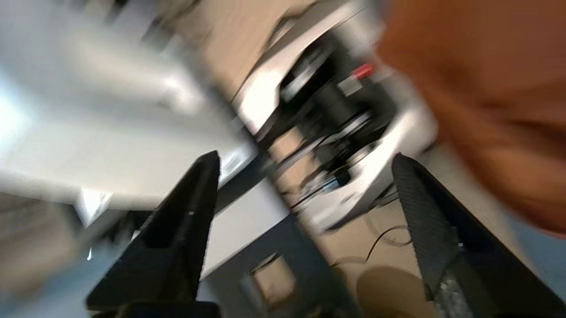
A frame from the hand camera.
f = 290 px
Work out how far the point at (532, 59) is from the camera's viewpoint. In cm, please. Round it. Around 21 cm.
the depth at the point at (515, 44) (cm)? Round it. About 21 cm.
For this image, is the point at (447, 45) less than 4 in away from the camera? Nope.
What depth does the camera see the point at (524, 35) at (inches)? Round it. 8 in.
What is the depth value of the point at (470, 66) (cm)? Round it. Roughly 23 cm.
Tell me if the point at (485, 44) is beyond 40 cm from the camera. Nope.
